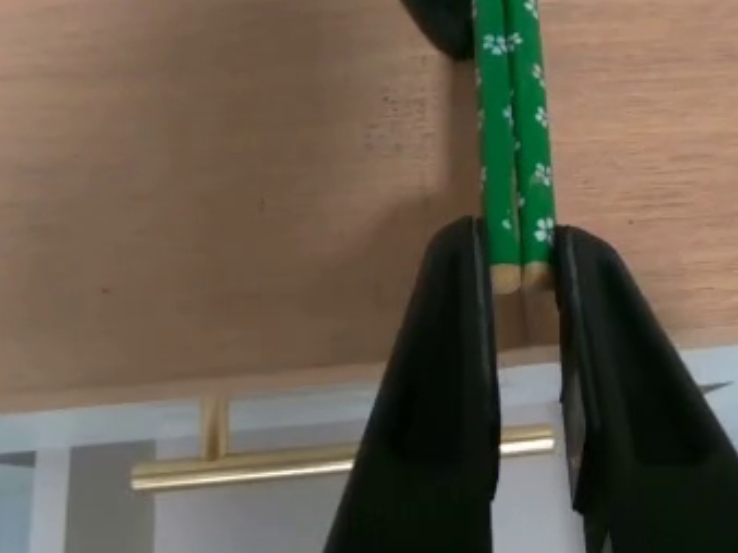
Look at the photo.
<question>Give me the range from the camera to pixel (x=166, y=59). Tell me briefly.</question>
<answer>Approximately 7.1 inches.</answer>
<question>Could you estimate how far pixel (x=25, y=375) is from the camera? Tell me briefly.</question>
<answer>Maybe 6.1 inches.</answer>
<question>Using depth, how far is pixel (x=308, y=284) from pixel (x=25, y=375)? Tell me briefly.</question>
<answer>Around 2.3 inches.</answer>
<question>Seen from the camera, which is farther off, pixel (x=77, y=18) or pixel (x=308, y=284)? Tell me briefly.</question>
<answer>Pixel (x=77, y=18) is more distant.</answer>
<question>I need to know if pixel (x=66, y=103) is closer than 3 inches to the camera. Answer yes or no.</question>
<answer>no</answer>
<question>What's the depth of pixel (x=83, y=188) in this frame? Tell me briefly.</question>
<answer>Estimated at 6.7 inches.</answer>
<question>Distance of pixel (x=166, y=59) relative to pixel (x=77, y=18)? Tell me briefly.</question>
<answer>Somewhere around 1.0 inches.</answer>
